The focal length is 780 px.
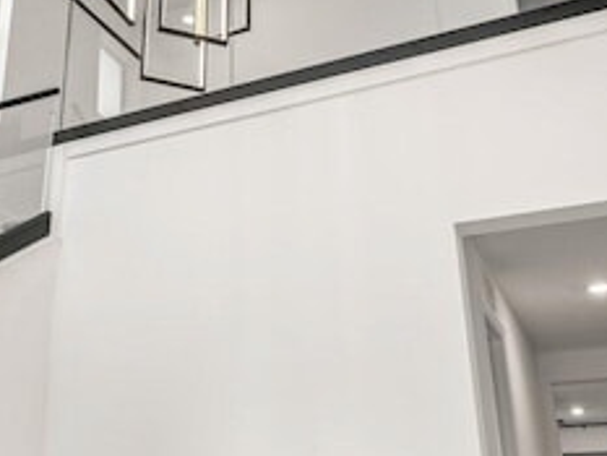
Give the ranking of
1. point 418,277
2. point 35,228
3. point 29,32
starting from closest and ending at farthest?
point 418,277, point 35,228, point 29,32

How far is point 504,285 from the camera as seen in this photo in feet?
18.3

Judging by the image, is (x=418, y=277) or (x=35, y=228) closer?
(x=418, y=277)

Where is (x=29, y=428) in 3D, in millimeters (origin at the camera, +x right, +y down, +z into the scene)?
(-1389, 1013, 3812)

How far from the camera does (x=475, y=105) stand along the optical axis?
12.1 feet

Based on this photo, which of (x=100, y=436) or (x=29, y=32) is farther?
(x=29, y=32)

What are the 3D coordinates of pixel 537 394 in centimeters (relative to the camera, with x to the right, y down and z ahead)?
(212, 153, 739)

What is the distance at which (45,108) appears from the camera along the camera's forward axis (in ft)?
15.3

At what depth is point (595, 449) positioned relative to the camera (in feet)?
40.5

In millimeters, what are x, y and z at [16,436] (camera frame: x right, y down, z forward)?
(-1422, 1029, 3718)

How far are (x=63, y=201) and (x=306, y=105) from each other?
153cm

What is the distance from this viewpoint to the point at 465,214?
3516 mm

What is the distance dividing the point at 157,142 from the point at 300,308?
132cm

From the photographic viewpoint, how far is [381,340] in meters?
3.46

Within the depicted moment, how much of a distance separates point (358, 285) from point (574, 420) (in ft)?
32.2

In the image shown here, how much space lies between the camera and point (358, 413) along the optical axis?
3.40 m

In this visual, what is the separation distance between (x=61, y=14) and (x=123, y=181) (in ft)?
11.6

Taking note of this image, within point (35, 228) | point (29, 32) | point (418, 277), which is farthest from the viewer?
point (29, 32)

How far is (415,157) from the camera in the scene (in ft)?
12.1

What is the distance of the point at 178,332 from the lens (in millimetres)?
3850

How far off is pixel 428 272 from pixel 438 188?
1.30 ft

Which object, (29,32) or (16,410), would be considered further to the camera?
(29,32)

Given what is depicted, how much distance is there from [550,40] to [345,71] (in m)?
0.96
